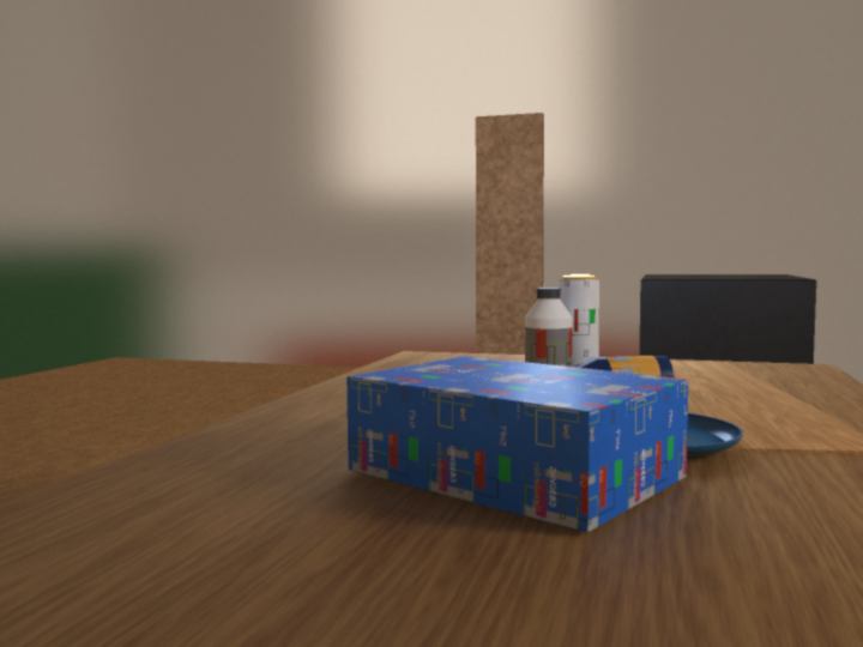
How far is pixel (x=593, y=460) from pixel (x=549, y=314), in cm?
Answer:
49.9
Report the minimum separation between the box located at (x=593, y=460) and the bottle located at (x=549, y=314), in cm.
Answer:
27.5
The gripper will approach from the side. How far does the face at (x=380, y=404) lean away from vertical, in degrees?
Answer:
0
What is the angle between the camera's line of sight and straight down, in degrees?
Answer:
85
